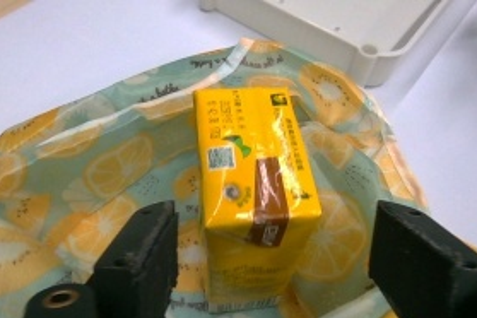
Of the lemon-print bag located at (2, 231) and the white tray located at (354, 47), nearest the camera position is the lemon-print bag.
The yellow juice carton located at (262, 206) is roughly 3.9cm across.
